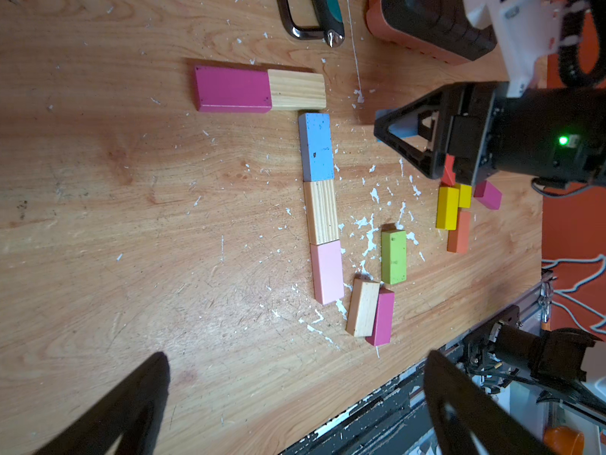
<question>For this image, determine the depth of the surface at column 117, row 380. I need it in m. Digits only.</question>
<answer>0.189</answer>
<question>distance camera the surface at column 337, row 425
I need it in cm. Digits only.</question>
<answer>31.5</answer>
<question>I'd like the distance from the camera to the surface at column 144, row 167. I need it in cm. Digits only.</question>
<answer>18.5</answer>
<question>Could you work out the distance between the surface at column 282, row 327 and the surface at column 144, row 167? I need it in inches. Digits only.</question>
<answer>7.2</answer>
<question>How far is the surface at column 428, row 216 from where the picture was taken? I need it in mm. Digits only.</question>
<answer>371</answer>
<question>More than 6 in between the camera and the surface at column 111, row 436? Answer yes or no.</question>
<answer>No</answer>
